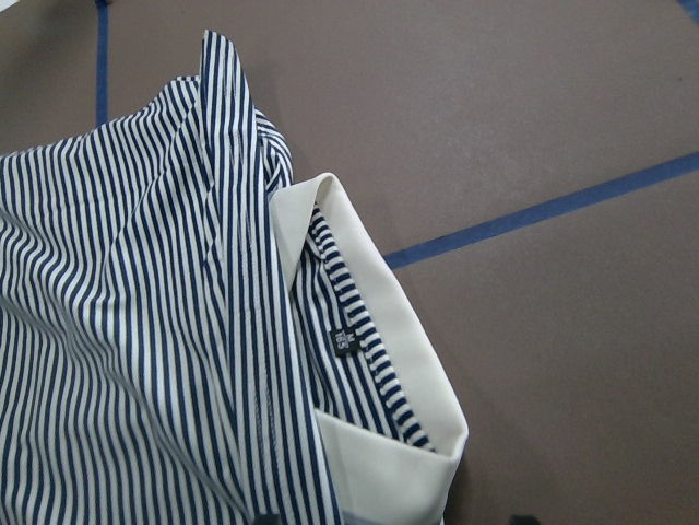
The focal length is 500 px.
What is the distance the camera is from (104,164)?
337mm

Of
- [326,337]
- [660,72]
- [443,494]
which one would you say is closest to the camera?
[443,494]

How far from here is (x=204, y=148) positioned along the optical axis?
309mm

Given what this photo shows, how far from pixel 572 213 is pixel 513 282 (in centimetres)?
4.9

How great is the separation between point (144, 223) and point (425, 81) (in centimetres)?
19.7

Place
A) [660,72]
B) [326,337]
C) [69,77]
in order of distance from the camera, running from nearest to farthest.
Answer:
[326,337] → [660,72] → [69,77]

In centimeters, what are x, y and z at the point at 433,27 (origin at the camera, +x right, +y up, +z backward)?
(5.6, 15.9, -34.4)

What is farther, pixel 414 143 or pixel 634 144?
pixel 414 143

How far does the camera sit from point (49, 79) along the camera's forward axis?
42.8cm

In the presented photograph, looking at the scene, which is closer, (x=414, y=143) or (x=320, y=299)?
(x=320, y=299)

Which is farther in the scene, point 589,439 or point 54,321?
point 54,321

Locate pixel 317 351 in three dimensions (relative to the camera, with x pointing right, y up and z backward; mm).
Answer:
(-16, -44, -248)

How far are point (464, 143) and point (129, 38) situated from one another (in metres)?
0.308

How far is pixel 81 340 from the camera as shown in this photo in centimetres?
28.5

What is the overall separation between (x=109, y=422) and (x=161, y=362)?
39 mm

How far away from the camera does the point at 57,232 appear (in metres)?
0.322

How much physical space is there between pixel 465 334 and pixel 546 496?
7.6 centimetres

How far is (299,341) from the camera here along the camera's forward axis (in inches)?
9.81

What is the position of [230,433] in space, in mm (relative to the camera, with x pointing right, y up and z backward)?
(-56, -81, -238)

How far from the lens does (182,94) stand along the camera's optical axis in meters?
0.341

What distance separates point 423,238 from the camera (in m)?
0.275

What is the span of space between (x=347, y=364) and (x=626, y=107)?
209 mm

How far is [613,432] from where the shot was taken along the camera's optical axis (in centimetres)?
21.3
